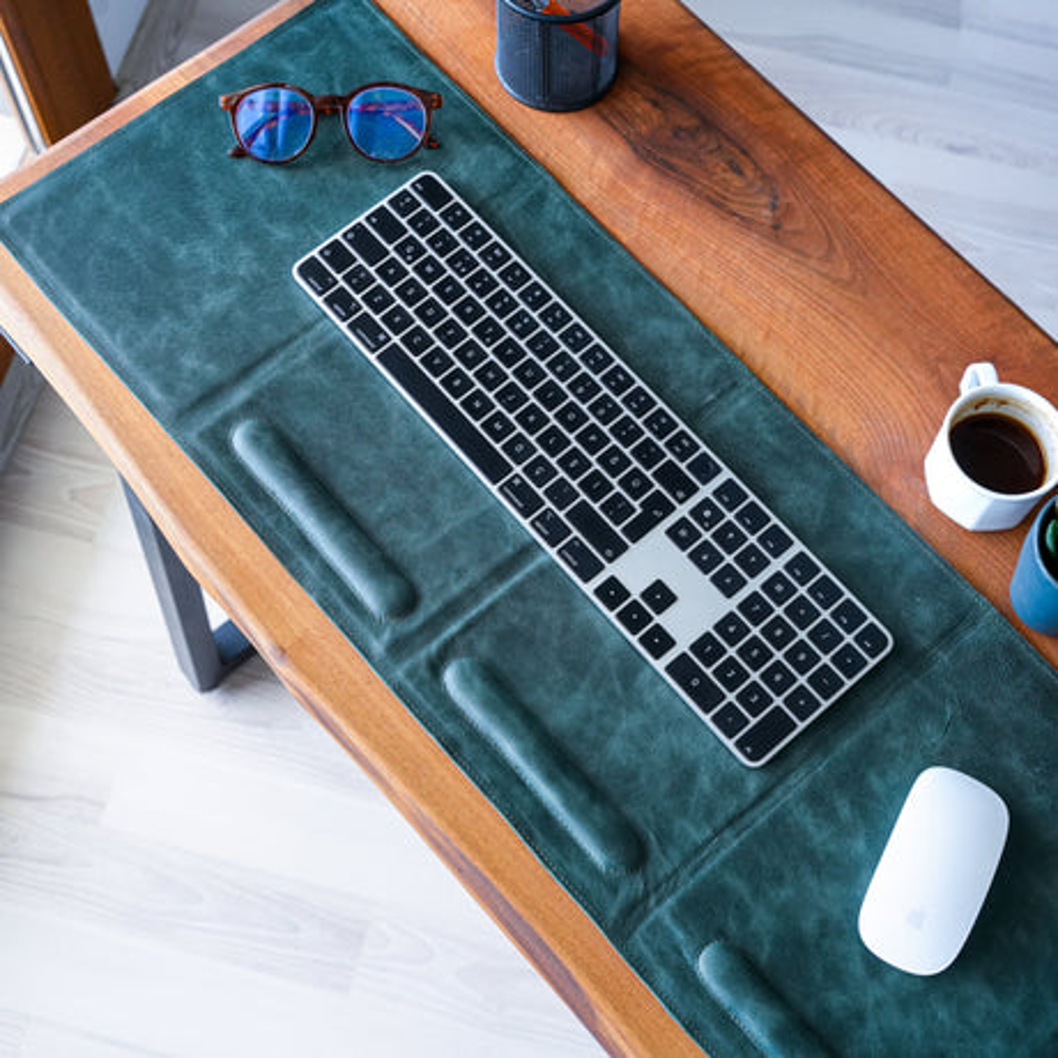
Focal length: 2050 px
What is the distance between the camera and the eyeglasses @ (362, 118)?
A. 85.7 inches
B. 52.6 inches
B
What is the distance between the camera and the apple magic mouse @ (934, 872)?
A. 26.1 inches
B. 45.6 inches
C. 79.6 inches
B
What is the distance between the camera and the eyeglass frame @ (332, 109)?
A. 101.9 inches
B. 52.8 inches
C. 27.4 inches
B
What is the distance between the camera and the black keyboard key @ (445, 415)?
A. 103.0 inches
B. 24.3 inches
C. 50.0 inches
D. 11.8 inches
C
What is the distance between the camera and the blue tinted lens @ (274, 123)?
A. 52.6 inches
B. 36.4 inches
A
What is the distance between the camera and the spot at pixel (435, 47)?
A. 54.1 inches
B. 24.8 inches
A
